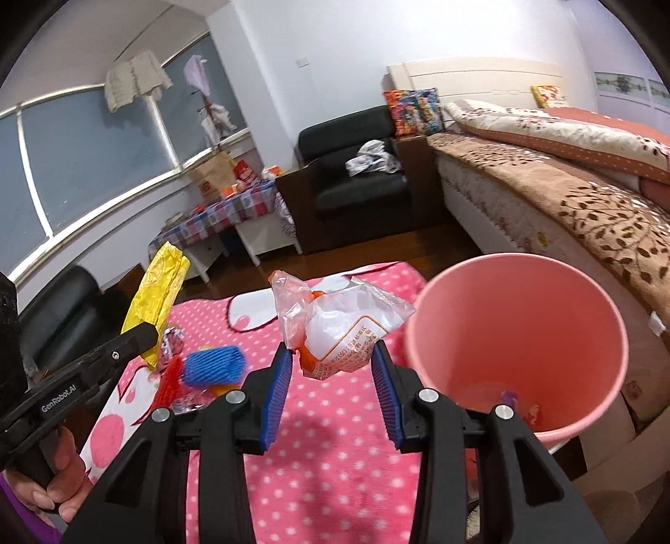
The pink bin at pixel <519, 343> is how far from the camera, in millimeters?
282mm

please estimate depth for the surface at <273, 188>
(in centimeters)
144.9cm

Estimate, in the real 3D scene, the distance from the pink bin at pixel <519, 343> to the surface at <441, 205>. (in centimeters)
124.1cm

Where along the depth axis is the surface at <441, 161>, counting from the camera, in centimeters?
114.9cm

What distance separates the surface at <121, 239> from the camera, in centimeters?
149.5cm

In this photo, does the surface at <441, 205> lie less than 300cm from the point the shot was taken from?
yes

